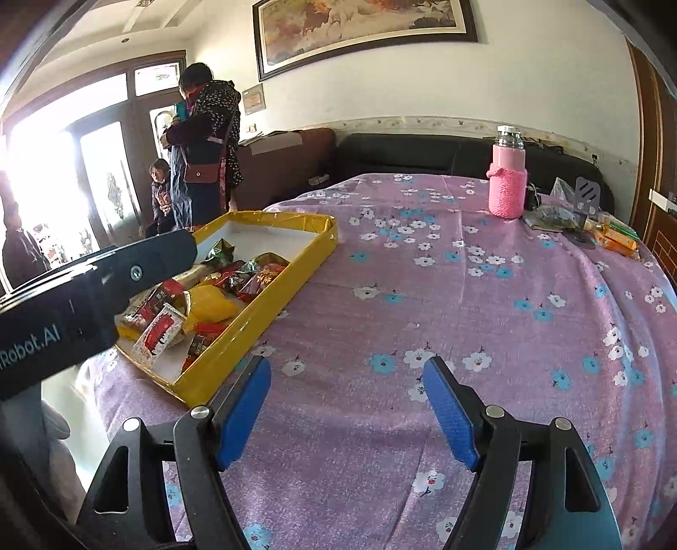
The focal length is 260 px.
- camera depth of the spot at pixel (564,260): 0.283 m
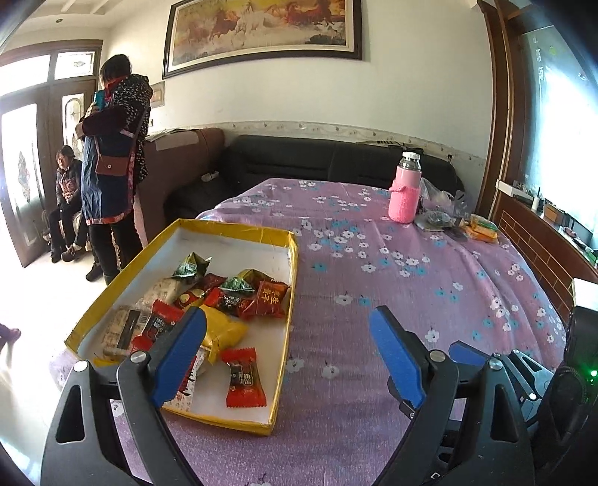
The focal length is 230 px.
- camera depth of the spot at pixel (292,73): 1.459 m
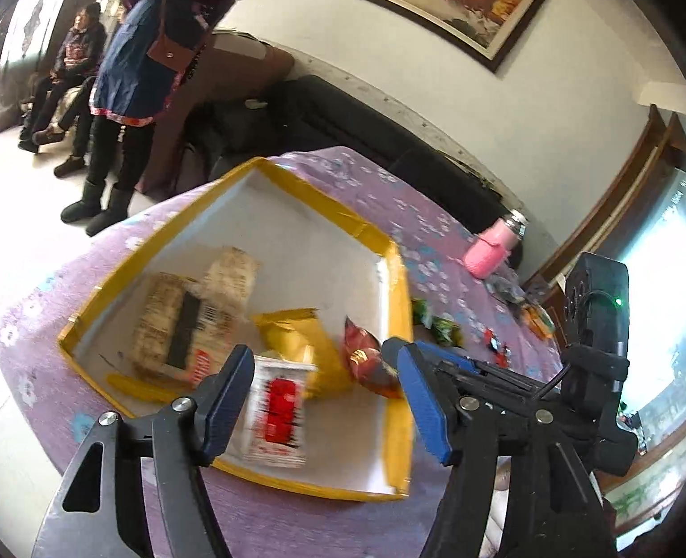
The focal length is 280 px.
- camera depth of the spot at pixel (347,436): 0.187 m
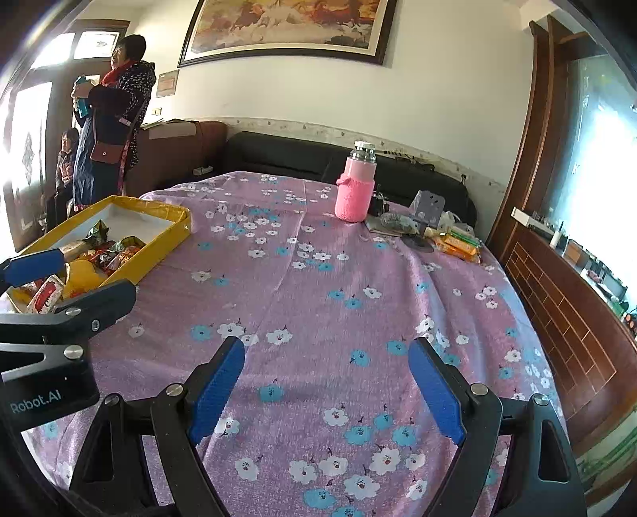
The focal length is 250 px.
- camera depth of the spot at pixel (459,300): 0.351 m
